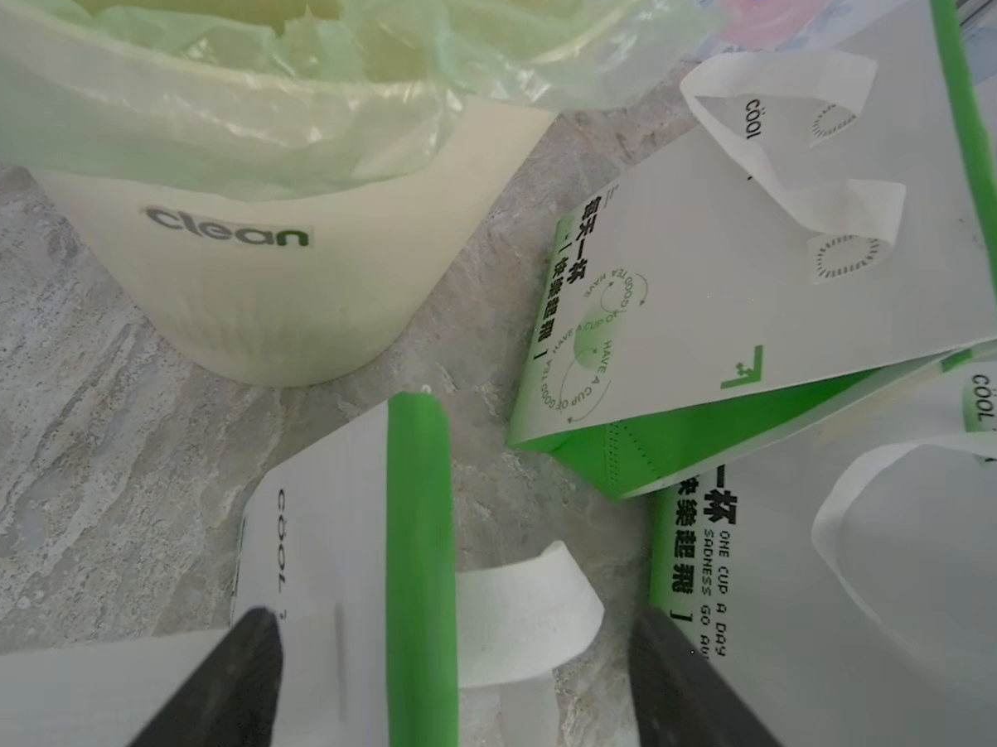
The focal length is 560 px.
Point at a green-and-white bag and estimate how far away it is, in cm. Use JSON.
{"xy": [763, 286], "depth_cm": 26.5}
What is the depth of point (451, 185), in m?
0.174
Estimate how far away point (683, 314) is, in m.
0.299
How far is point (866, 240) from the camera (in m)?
0.231
